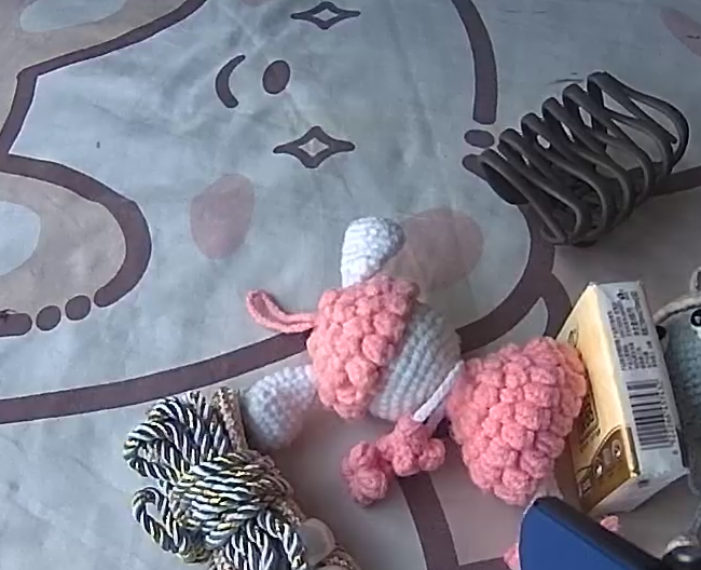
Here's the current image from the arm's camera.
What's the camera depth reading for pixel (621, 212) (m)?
0.335

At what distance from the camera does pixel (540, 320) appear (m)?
0.347

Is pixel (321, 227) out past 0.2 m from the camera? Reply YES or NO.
YES

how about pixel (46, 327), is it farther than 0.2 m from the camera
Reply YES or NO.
YES

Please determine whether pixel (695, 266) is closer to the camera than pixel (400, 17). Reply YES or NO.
YES

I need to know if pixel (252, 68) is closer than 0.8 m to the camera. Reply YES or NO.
YES

